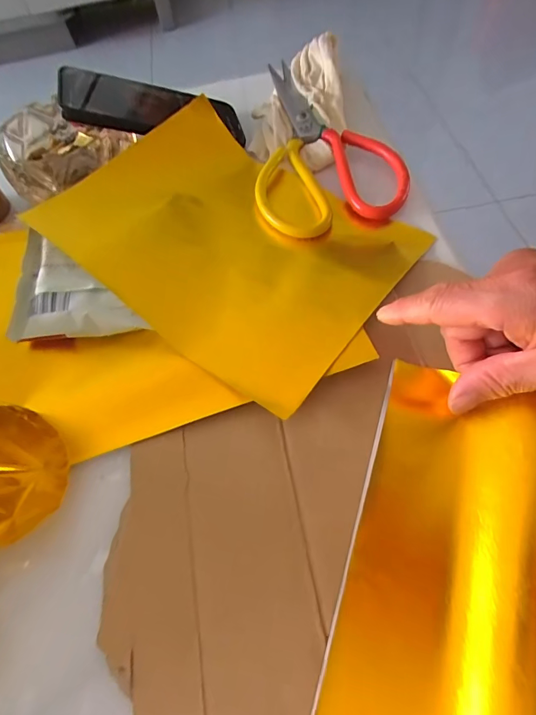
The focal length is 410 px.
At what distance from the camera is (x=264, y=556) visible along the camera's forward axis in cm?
22.3

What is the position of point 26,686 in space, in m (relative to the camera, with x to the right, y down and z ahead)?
(-0.116, 0.159, 0.198)

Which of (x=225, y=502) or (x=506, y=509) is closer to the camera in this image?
(x=506, y=509)

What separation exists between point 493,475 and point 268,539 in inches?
4.88

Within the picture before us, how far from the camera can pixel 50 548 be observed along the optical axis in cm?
22.8

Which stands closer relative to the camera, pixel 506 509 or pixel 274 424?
pixel 506 509

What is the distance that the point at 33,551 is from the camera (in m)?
0.23

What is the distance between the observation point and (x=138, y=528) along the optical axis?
0.743 ft

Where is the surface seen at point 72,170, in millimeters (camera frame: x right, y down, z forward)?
(-166, -158, 348)

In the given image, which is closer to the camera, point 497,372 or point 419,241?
point 497,372

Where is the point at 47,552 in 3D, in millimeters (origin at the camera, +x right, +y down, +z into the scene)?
(-122, 108, 227)

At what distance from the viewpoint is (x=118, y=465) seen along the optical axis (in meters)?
0.24

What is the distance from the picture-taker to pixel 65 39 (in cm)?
147.7

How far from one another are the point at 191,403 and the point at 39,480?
0.332ft

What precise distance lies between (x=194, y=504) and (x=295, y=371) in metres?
0.10

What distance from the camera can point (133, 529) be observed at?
0.741 feet

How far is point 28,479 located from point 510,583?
0.26m

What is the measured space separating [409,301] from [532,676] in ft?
0.59

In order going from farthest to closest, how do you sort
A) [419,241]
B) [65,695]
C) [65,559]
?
[419,241]
[65,559]
[65,695]

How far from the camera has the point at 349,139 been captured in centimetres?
35.9

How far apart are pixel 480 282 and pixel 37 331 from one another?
0.875ft

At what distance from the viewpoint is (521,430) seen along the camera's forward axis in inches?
8.46

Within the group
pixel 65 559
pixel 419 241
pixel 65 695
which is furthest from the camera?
pixel 419 241
